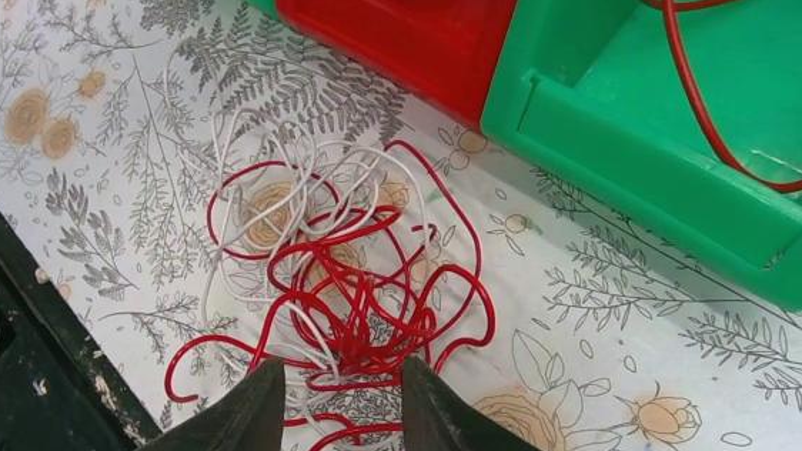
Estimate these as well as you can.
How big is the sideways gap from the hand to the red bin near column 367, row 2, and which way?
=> 9 mm right
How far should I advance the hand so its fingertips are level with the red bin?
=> 155 mm
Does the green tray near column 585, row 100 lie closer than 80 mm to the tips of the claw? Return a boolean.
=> false
